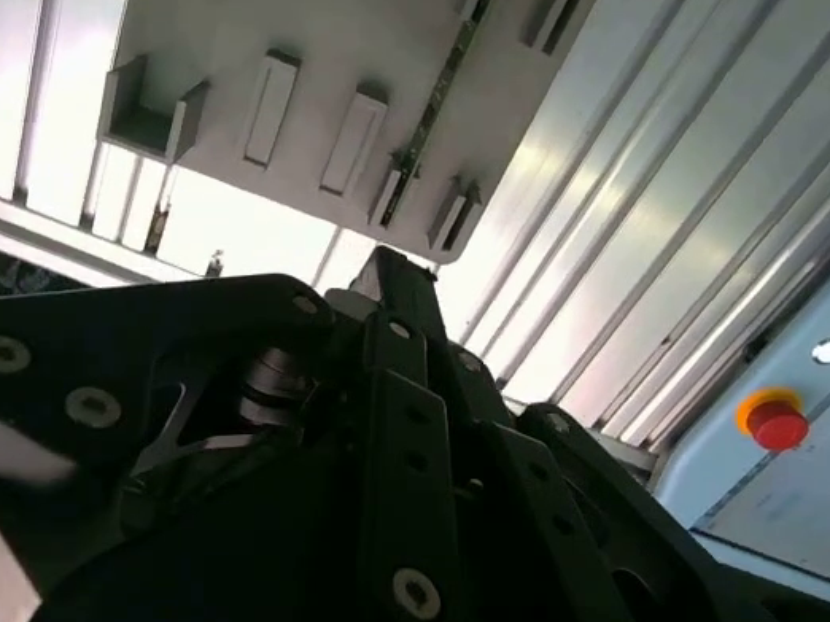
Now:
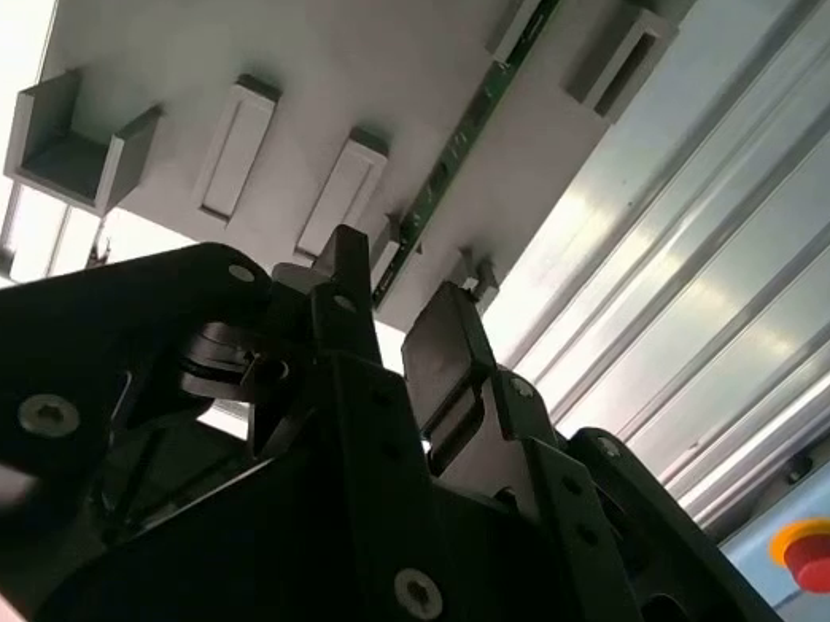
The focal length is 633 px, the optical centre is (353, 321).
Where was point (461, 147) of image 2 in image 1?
[443, 89]
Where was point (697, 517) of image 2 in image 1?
[677, 408]
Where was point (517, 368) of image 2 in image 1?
[508, 280]
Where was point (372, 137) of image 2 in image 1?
[374, 89]
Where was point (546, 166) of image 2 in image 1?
[512, 103]
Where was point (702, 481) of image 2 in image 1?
[677, 372]
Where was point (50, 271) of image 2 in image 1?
[123, 226]
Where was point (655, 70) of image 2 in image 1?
[592, 20]
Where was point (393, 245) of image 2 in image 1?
[396, 173]
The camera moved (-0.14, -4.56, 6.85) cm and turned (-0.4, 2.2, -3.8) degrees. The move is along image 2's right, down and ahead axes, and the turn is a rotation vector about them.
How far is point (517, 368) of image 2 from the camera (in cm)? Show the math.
Match in image 1: (508, 280)
Lens distortion: small
With the camera's turn undone = (508, 280) rotated by (0.4, -2.2, 3.8) degrees = (485, 285)
Disparity in y = 285 − 368 = -83 px
Pixels from centre = 285 − 321 = -36 px
Depth = (focal length × move down − pixels from centre × move ahead) ÷ disparity = (633 × (-4.56) − (-36) × 6.85) ÷ (-83) = (-2886.48 − (-246.6)) ÷ (-83) = -2639.88 ÷ (-83) = 31.8 cm
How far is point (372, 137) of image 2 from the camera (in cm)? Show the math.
Match in image 1: (374, 89)
Lens distortion: small
With the camera's turn undone = (374, 89) rotated by (0.4, -2.2, 3.8) degrees = (365, 85)
Disparity in y = 85 − 137 = -52 px
Pixels from centre = 85 − 321 = -236 px
Depth = (focal length × move down − pixels from centre × move ahead) ÷ disparity = (633 × (-4.56) − (-236) × 6.85) ÷ (-52) = (-2886.48 − (-1616.6)) ÷ (-52) = -1269.88 ÷ (-52) = 24.4 cm
